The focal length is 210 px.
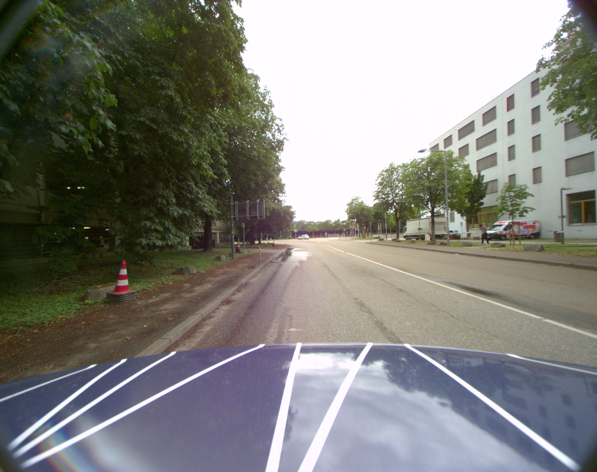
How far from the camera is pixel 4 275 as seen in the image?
7.73 meters

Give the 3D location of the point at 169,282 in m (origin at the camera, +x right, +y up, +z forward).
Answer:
(-4.56, -1.55, 7.35)

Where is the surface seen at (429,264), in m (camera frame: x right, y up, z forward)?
(6.65, -1.34, 10.75)

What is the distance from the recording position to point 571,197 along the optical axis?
915 inches

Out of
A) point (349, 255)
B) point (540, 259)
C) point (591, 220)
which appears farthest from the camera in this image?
point (591, 220)

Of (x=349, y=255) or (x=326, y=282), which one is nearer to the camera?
(x=326, y=282)

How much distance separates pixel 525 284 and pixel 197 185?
1226 cm

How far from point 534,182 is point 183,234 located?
38.9 metres

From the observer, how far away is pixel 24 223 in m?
8.94

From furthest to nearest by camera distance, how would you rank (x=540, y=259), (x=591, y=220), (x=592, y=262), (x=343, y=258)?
(x=591, y=220) > (x=343, y=258) > (x=540, y=259) > (x=592, y=262)

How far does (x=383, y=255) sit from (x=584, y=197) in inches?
1063

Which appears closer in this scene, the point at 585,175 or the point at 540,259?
the point at 540,259

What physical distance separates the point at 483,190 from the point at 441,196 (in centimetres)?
1413

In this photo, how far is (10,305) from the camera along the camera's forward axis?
4722 mm

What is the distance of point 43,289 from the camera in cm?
574

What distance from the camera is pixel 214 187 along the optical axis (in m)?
10.0

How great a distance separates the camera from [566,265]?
8368 mm

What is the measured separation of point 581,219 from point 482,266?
24651 millimetres

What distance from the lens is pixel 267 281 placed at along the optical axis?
27.1 ft

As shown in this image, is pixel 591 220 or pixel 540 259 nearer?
pixel 540 259

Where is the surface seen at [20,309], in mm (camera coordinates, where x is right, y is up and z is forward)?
(-5944, -1508, 4468)

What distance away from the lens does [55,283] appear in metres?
6.23

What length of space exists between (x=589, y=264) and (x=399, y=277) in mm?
7569
